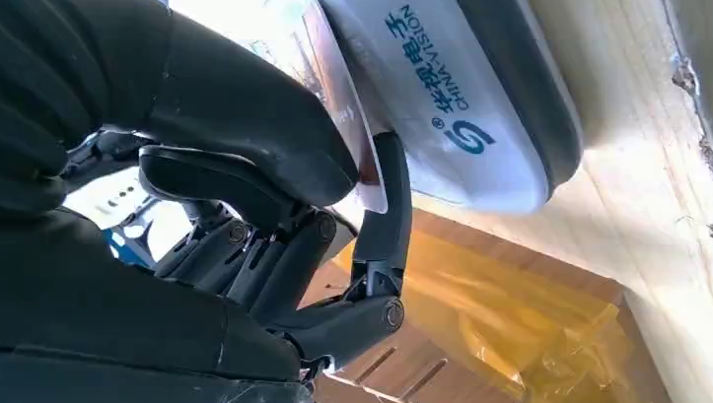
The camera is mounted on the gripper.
1. Which sits in front relative to the camera, point (619, 264) or point (653, 179)?
point (653, 179)
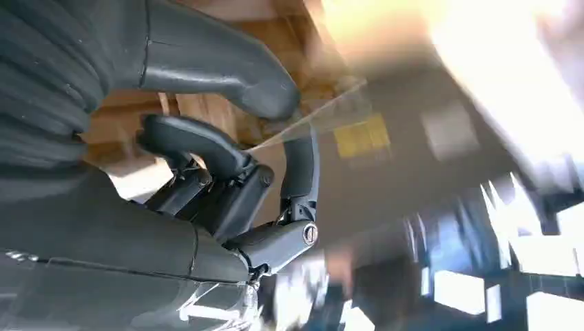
2. Which sits in front relative to the camera, point (385, 189) or point (491, 34)?
point (385, 189)
